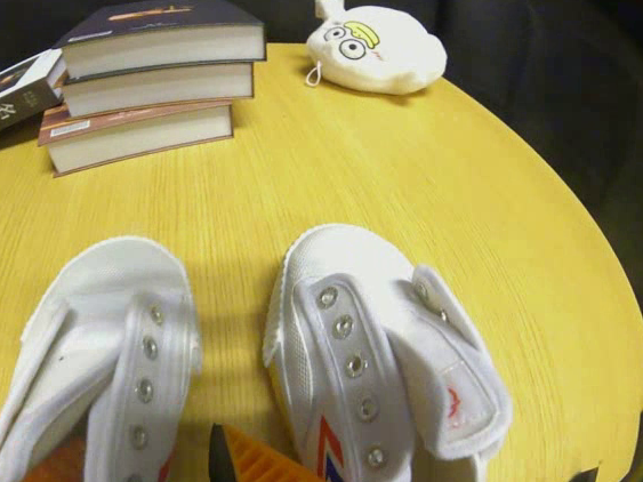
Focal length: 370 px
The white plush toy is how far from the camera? I'd estimate 37.4 centimeters.
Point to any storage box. I can't see the storage box here.
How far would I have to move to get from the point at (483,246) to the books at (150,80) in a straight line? Straight line: 29.7 centimeters.
